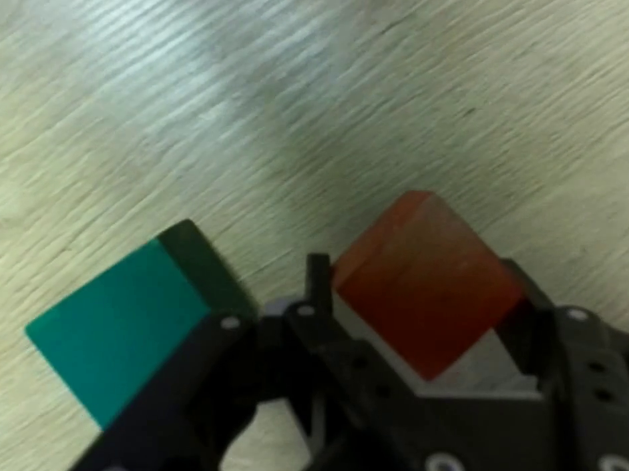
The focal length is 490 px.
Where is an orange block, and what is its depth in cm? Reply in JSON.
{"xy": [424, 281], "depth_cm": 14.2}
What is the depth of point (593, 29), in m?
0.192
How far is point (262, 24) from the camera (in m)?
0.185
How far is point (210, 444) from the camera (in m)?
0.098
